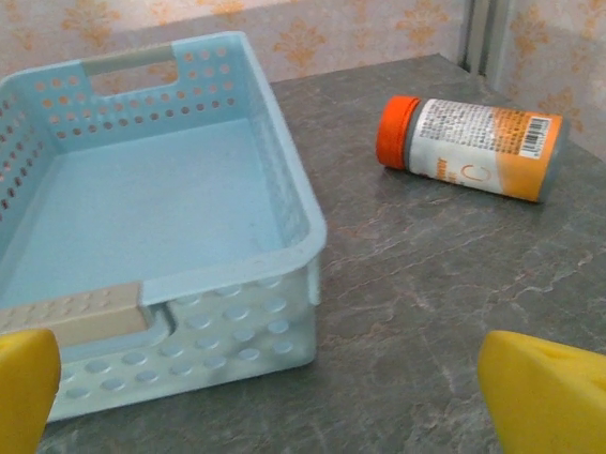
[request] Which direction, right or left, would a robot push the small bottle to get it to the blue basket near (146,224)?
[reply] left
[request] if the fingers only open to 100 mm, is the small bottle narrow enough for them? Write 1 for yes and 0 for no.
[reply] 1
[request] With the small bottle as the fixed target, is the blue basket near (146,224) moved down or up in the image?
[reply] up
